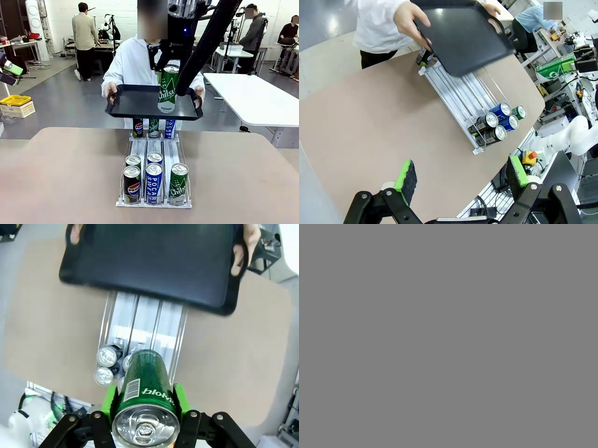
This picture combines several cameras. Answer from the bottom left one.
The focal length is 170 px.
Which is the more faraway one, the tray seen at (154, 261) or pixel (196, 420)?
tray seen at (154, 261)
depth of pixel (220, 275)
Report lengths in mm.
348
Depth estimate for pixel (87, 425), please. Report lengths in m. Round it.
0.10
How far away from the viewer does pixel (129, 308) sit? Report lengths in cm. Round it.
53
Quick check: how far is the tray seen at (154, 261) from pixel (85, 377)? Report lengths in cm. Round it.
43
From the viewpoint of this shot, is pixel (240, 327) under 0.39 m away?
Nope
